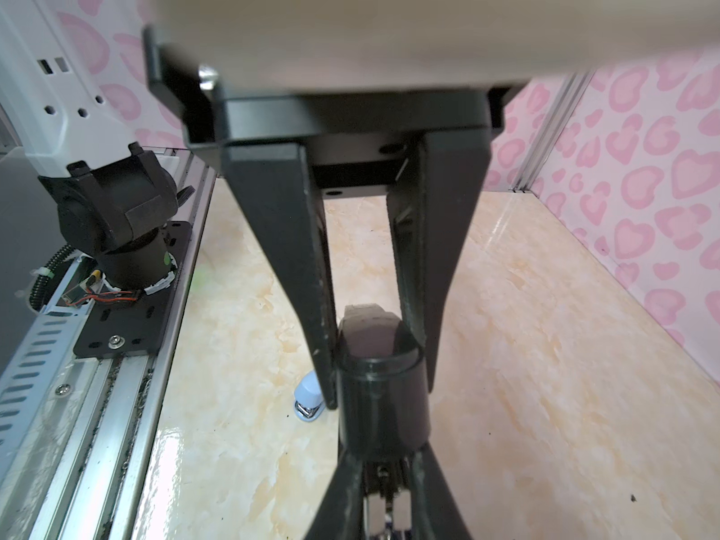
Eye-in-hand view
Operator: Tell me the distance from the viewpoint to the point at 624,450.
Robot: 0.318 meters.
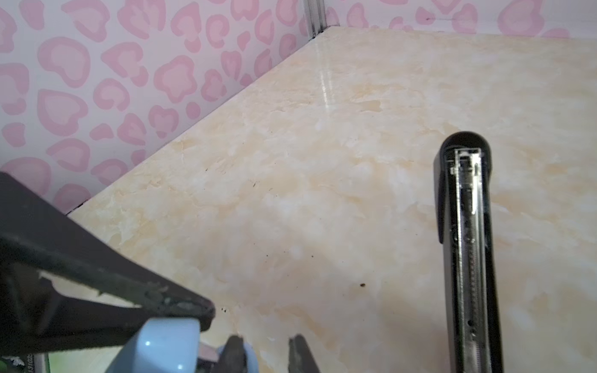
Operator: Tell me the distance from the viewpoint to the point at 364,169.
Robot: 0.350 meters.
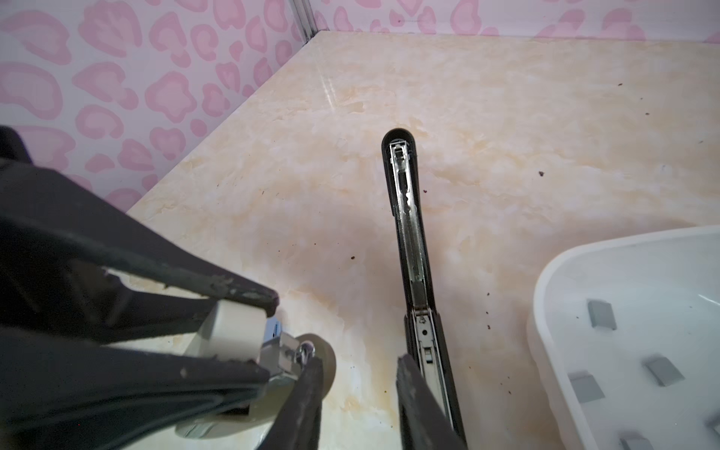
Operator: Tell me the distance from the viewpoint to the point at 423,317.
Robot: 0.207 meters.
